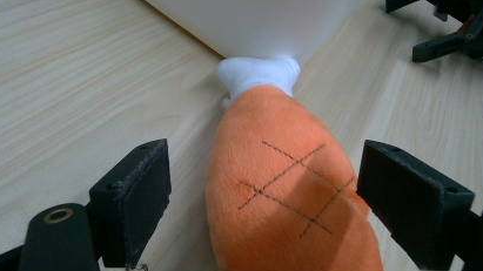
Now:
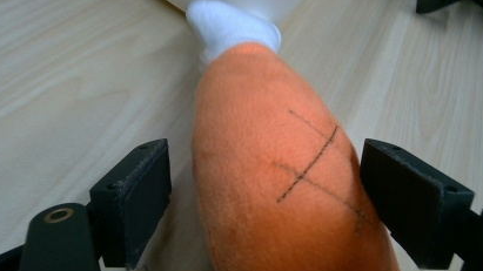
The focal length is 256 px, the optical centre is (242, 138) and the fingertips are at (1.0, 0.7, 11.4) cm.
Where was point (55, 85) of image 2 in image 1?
[125, 109]
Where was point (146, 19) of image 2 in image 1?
[192, 60]
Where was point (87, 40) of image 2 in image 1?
[148, 76]
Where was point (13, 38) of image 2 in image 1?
[96, 72]
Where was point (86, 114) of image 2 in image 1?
[147, 133]
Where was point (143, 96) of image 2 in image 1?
[188, 122]
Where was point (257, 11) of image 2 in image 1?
[276, 60]
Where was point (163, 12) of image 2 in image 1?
[205, 55]
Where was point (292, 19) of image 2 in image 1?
[307, 64]
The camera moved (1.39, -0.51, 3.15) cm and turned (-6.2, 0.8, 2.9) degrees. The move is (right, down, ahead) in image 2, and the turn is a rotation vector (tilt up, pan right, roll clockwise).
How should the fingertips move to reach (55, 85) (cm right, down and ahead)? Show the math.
Same point in image 1: (125, 109)
Lens distortion: small
With the camera's turn undone = (125, 109) rotated by (6.2, -0.8, -2.9) degrees = (117, 86)
Disparity in x = 117 − 55 = 62 px
Pixels from centre = 117 − 242 = -125 px
Depth = (focal length × move right − pixels from centre × move ahead) ÷ disparity = (256 × 1.39 − (-125) × 3.15) ÷ 62 = (355.84 − (-393.75)) ÷ 62 = 749.59 ÷ 62 = 12.1 cm
Right of the camera = (x − centre x) × depth ÷ focal length = (55 − 242) × 12.1 ÷ 256 = -8.8 cm
Down from the camera = (y − centre y) × depth ÷ focal length = (85 − 138) × 12.1 ÷ 256 = -2.5 cm
From the fingertips = (right, down, depth) − fingertips = (-8.8, -2.5, 12.1) − (1.0, 0.7, 11.4) = (-9.8, -3.2, 0.7) cm
If I closed now, would that point be between the fingertips? no
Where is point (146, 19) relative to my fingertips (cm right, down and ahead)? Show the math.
Same point in image 1: (192, 60)
Lens distortion: small
With the camera's turn undone = (192, 60) rotated by (6.2, -0.8, -2.9) degrees = (181, 31)
Disparity in x = 181 − 146 = 35 px
Pixels from centre = 181 − 242 = -61 px
Depth = (focal length × move right − pixels from centre × move ahead) ÷ disparity = (256 × 1.39 − (-61) × 3.15) ÷ 35 = (355.84 − (-192.15)) ÷ 35 = 547.99 ÷ 35 = 15.7 cm
Right of the camera = (x − centre x) × depth ÷ focal length = (146 − 242) × 15.7 ÷ 256 = -5.9 cm
Down from the camera = (y − centre y) × depth ÷ focal length = (19 − 138) × 15.7 ÷ 256 = -7.3 cm
From the fingertips = (right, down, depth) − fingertips = (-5.9, -7.3, 15.7) − (1.0, 0.7, 11.4) = (-6.9, -8.0, 4.3) cm
If I closed now, would that point be between the fingertips? no
